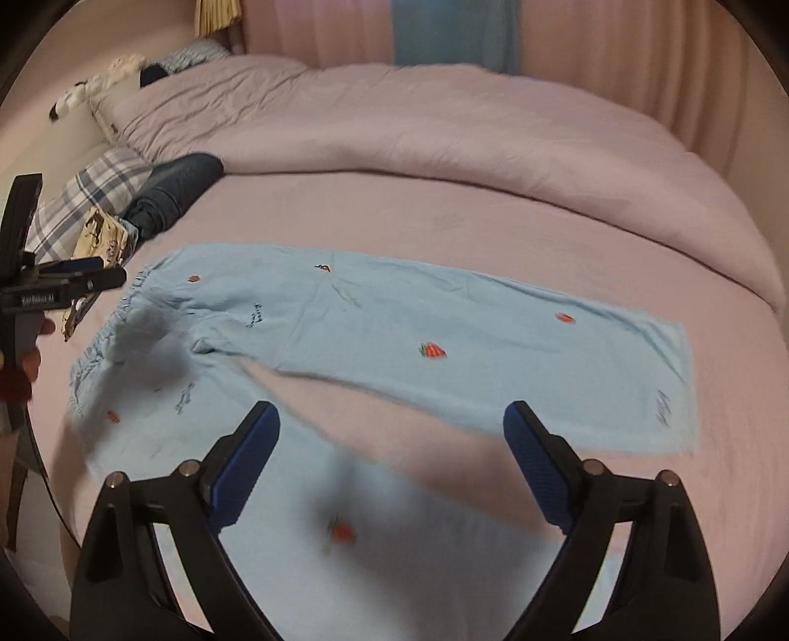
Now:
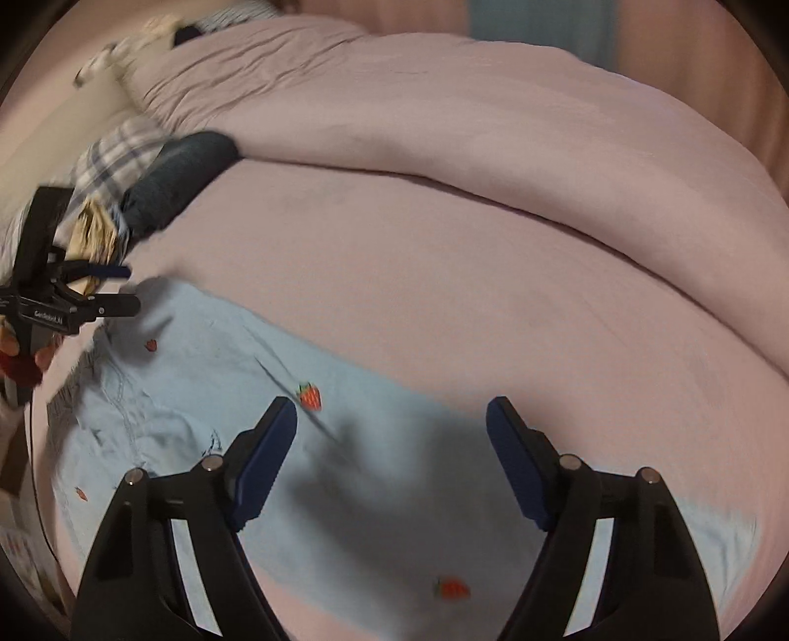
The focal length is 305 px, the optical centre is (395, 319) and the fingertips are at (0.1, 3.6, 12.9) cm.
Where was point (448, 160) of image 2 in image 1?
[399, 157]
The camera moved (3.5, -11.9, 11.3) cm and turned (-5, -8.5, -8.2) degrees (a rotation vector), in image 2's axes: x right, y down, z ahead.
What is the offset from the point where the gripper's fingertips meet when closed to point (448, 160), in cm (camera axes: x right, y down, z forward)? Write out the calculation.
In image 1: (399, 157)
Lens distortion: too large to triangulate
Depth by eye ~ 26.6 cm
Right of the camera ~ 5.1 cm
Down from the camera ~ -15.5 cm
From the fingertips = (right, down, depth) - fingertips = (5.1, -15.5, 26.6) - (0.1, 3.6, 12.9) = (5.0, -19.1, 13.7) cm
Between the fingers? no
